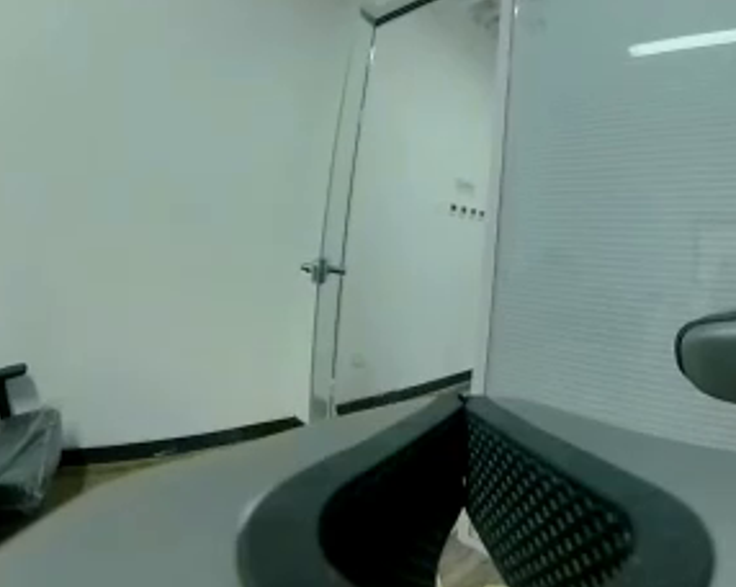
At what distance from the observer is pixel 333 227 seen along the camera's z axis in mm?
1872

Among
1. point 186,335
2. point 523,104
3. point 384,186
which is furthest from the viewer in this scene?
point 384,186

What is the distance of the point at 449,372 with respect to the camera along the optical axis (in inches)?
111.80

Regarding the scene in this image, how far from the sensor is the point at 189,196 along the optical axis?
1579 mm

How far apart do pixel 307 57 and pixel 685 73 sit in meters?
1.71

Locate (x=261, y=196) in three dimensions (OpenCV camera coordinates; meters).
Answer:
(-0.503, -0.432, 1.778)

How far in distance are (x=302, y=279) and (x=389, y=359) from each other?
0.79 metres

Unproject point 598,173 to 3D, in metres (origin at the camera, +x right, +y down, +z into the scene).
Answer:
(0.646, -0.328, 0.929)

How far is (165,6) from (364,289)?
1.67m

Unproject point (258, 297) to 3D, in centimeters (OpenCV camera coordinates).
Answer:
(-50.7, 2.4, 184.5)

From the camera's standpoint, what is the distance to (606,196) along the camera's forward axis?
36.17 inches

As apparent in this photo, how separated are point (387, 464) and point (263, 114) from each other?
6.221 ft

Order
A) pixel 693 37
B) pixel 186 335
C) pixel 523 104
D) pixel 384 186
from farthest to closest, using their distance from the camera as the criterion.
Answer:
pixel 384 186 > pixel 186 335 > pixel 523 104 > pixel 693 37

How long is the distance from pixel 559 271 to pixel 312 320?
4.321 feet

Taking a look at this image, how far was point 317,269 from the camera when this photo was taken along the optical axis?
1.08 metres

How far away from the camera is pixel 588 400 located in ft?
3.26

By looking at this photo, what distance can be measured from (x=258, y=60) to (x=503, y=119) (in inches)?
47.33

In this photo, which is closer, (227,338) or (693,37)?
(693,37)

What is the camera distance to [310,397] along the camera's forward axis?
6.513 feet

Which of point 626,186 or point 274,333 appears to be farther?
point 274,333

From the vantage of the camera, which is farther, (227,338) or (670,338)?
(227,338)

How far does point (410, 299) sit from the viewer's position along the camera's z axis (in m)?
2.47

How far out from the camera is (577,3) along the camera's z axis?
902 millimetres
